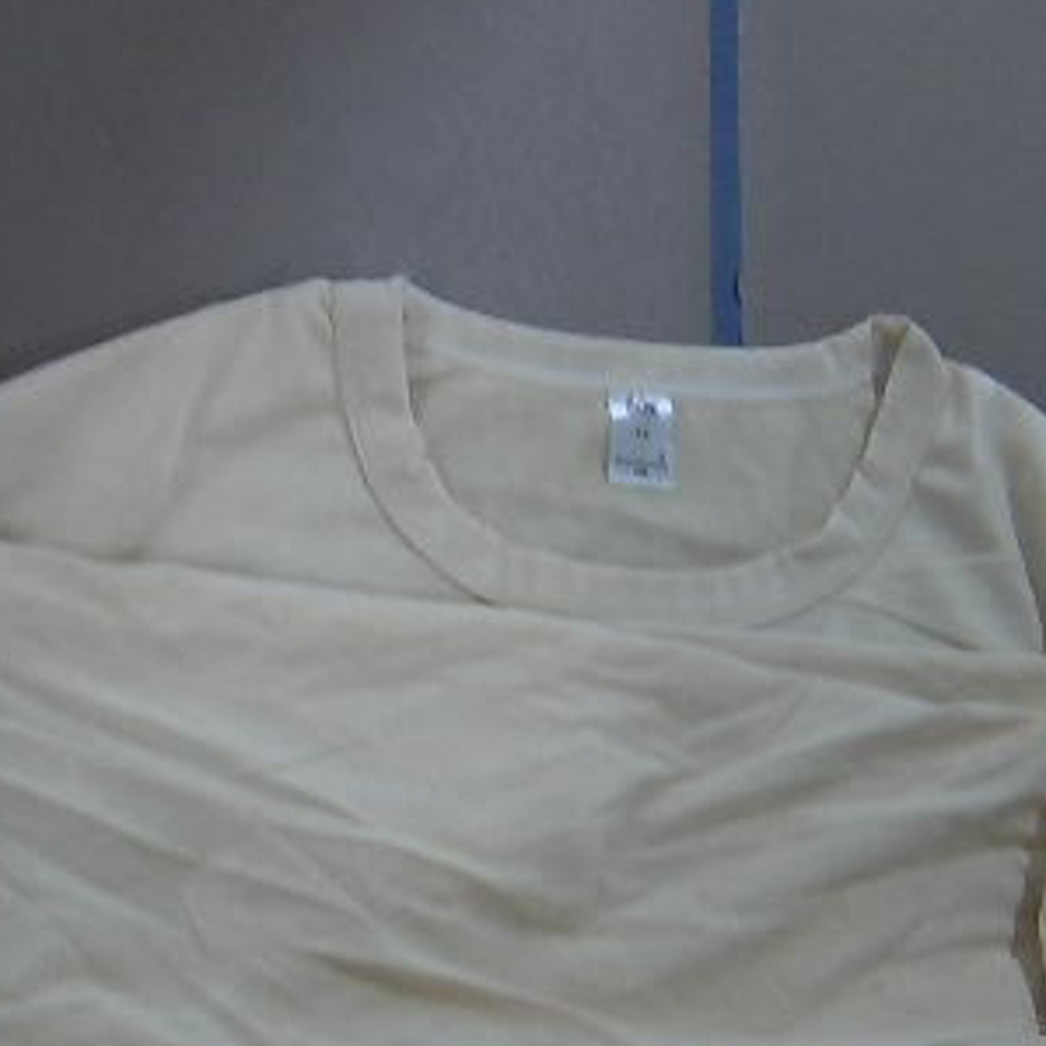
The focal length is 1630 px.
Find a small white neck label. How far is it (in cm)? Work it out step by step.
Location: (645, 439)
Edge pixels: (641, 393), (641, 488)
Size in pixels = 488 - 393 = 95 px
Actual size: about 2.7 cm
Distance from the camera = focal length * actual size / size in pixels = 1630 * 2.7 / 95 = 46.3 cm
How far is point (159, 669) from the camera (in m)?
0.387
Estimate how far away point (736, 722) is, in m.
0.435
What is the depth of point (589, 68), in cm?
47.3
